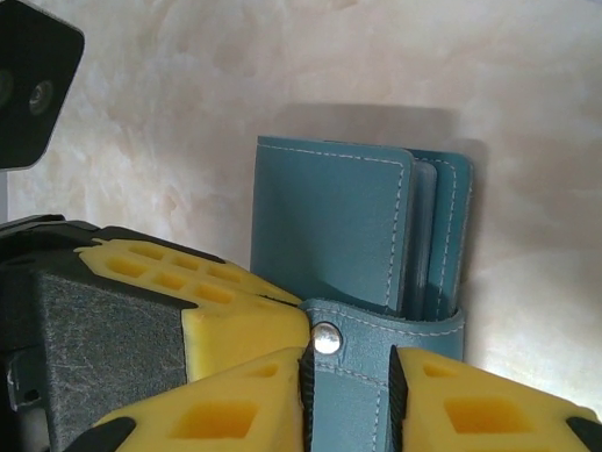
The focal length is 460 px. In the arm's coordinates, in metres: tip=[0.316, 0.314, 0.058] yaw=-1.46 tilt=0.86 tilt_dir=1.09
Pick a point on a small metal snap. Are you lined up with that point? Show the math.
Small metal snap: pixel (327, 336)
Spot straight below the gripper: (442, 330)
Offset right in the image ≈ -0.031 m
Offset up in the image ≈ -0.005 m
Image right, in the arm's axes = (cos(yaw), sin(yaw)) = (cos(-1.46), sin(-1.46)) = (0.111, -0.994)
Image up, in the arm's axes = (-sin(yaw), cos(yaw)) = (0.994, 0.111)
Move = offset right · image right + offset up · image up = -0.031 · (0.111, -0.994) + (-0.005) · (0.994, 0.111) = (-0.008, 0.030) m
New position = tip + move = (0.316, 0.314) + (-0.008, 0.030) = (0.308, 0.344) m
Distance to move = √((-0.008)² + 0.030²) = 0.031 m
Lined up (within 0.02 m)? 0.031 ≥ 0.02, so no
